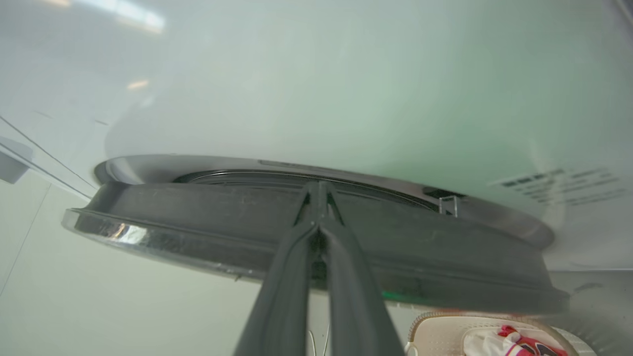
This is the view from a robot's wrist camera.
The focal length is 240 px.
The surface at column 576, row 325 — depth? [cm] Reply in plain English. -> Seen from the camera, the surface at column 576, row 325 lies at a depth of 39.4 centimetres.
